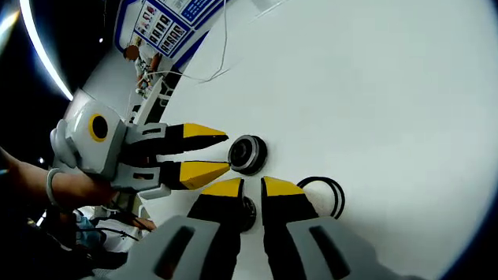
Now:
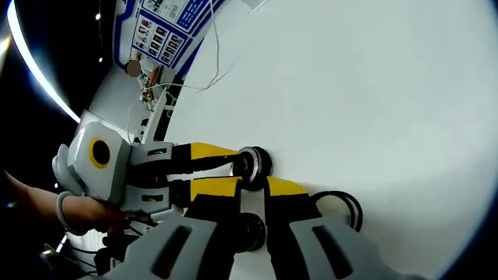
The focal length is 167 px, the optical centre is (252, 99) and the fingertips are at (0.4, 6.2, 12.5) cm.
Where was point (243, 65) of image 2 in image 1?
[247, 63]
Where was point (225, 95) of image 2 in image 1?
[228, 88]
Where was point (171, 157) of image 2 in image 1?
[165, 135]
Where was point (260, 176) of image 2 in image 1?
[256, 162]
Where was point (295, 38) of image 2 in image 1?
[300, 45]
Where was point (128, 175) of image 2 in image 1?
[122, 154]
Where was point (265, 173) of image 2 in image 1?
[260, 159]
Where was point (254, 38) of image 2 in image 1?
[261, 39]
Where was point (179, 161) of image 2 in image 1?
[172, 140]
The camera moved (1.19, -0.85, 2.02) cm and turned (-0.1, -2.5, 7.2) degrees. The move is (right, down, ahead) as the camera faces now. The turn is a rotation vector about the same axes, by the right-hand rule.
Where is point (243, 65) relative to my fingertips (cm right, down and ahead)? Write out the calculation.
Same point in image 1: (247, 63)
Lens distortion: small
With the camera's turn undone = (247, 63) rotated by (0.1, 2.5, -7.2) degrees = (250, 63)
Disparity in x = 250 − 243 = 7 px, too small to triangulate
Depth ≈ 29.8 cm
Right of the camera = (x − centre x) × depth / focal length = (243 − 252) × 29.8 / 167 = -1.6 cm
Down from the camera = (y − centre y) × depth / focal length = (65 − 99) × 29.8 / 167 = -6.1 cm
Offset = (right, down, depth) − fingertips = (-1.6, -6.1, 29.8) − (0.4, 6.2, 12.5) = (-2.0, -12.3, 17.3) cm
Between the fingers? no
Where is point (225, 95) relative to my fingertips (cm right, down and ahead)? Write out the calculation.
Same point in image 1: (228, 88)
Lens distortion: small
With the camera's turn undone = (228, 88) rotated by (0.1, 2.5, -7.2) degrees = (234, 90)
Disparity in x = 234 − 225 = 9 px, too small to triangulate
Depth ≈ 30.0 cm
Right of the camera = (x − centre x) × depth / focal length = (225 − 252) × 30.0 / 167 = -4.9 cm
Down from the camera = (y − centre y) × depth / focal length = (95 − 99) × 30.0 / 167 = -0.7 cm
Offset = (right, down, depth) − fingertips = (-4.9, -0.7, 30.0) − (0.4, 6.2, 12.5) = (-5.3, -6.9, 17.5) cm
Between the fingers? no
